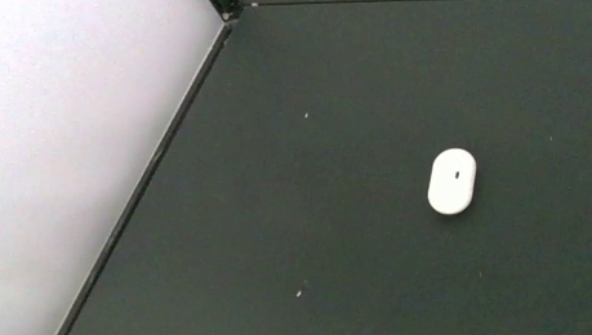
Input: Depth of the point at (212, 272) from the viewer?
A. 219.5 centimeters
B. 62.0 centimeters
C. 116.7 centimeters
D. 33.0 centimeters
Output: B.
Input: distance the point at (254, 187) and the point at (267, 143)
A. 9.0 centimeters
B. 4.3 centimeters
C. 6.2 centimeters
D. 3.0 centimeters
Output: C.
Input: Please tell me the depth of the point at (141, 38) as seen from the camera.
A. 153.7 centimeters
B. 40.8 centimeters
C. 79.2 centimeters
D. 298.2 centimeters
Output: C.
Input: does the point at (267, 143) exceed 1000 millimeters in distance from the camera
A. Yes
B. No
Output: B.
